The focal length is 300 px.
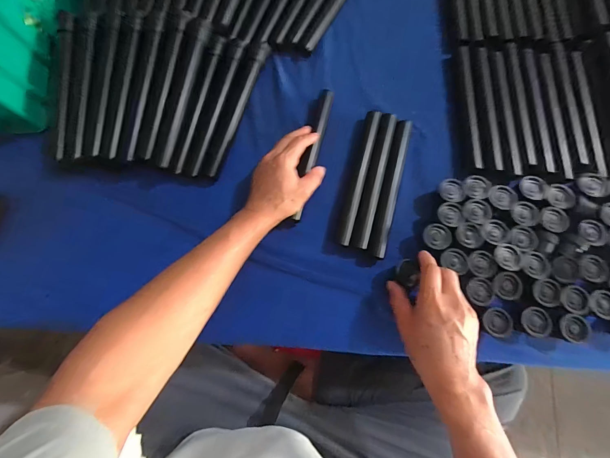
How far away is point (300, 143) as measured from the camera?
0.40 metres

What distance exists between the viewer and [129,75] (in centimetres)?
43.8

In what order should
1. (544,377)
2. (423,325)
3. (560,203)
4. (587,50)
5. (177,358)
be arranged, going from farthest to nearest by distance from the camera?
(544,377)
(587,50)
(560,203)
(423,325)
(177,358)

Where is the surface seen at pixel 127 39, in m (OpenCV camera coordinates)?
(-0.274, -0.292, 0.441)

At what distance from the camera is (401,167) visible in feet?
1.46

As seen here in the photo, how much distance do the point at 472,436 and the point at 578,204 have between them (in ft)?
1.10

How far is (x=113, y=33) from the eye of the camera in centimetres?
44.3

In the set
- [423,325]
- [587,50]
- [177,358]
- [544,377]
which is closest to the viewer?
[177,358]

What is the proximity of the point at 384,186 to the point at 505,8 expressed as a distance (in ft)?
1.30

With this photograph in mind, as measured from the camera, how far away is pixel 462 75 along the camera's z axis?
482 millimetres

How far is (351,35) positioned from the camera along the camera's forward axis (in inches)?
19.98

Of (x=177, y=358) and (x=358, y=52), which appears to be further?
(x=358, y=52)

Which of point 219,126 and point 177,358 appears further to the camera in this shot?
point 219,126

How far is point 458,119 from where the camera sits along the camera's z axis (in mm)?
474

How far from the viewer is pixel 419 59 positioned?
1.641ft

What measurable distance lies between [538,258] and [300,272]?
0.32 meters

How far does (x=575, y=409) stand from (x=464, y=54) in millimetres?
1195

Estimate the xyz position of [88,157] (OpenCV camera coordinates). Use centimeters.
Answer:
(-31.5, -10.5, 42.2)

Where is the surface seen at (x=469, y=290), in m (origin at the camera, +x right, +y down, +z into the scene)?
(0.214, 0.079, 0.392)

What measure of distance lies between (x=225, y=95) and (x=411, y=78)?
1.031ft

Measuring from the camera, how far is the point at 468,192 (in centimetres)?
41.9

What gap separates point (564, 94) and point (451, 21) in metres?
0.22
